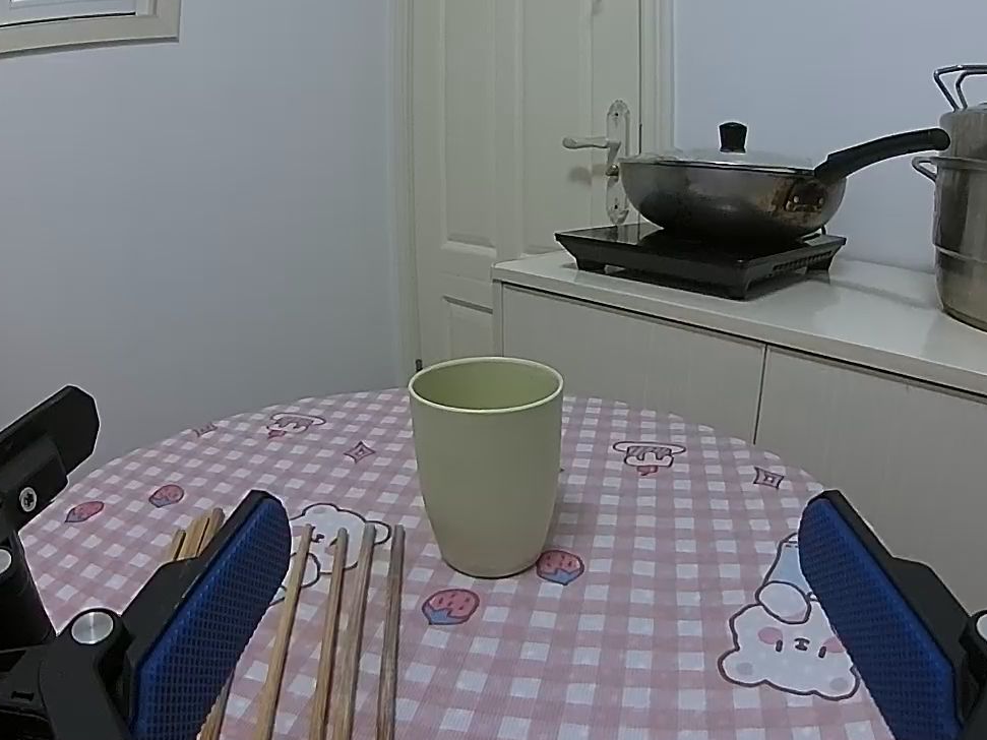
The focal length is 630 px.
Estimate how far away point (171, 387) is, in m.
1.480
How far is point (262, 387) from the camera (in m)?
1.670
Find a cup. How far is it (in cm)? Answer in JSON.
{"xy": [485, 418], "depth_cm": 27.9}
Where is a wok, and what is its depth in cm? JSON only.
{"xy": [728, 192], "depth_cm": 70.5}
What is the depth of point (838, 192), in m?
0.711
